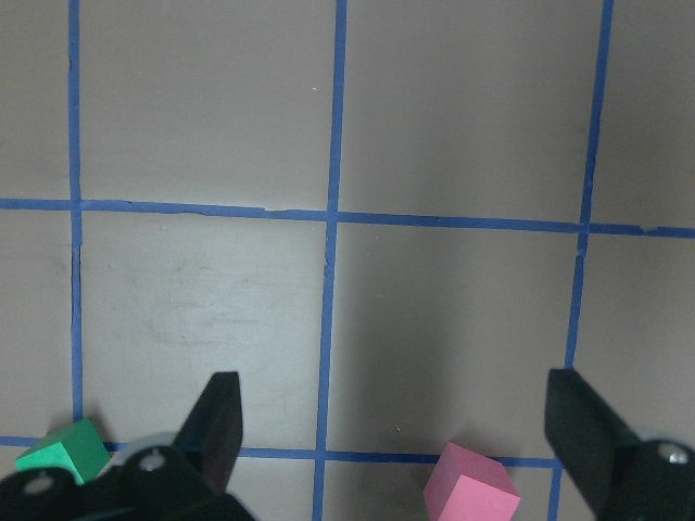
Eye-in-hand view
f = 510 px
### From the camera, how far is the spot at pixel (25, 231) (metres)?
Approx. 0.476 m

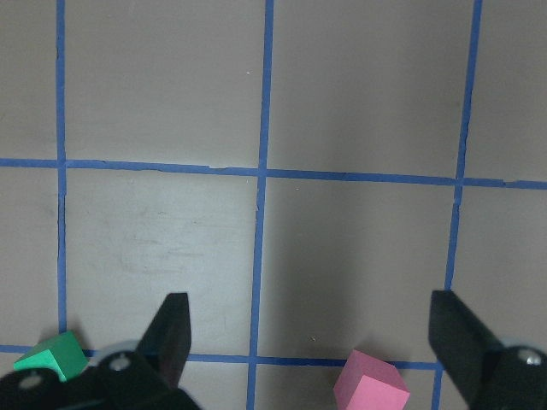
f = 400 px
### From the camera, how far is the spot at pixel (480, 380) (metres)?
Approx. 0.082 m

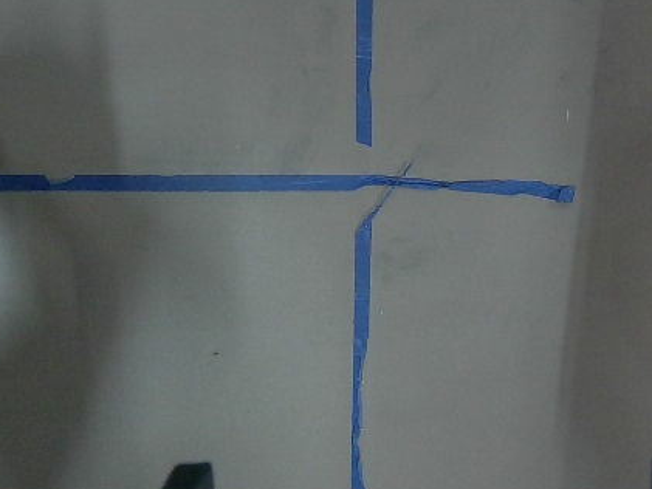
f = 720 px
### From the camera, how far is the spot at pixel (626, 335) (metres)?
Approx. 0.466 m

